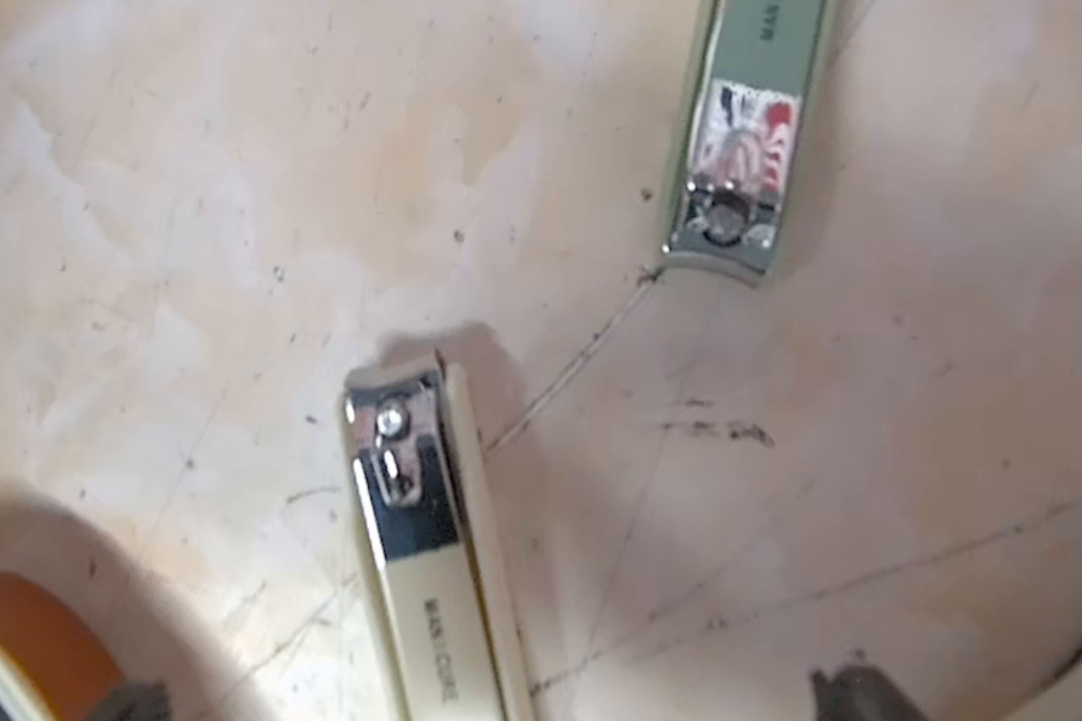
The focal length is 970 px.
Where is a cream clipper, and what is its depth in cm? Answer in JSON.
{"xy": [461, 710], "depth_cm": 14.1}
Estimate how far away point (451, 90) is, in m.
0.155
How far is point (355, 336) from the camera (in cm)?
15.4
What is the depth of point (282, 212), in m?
0.159
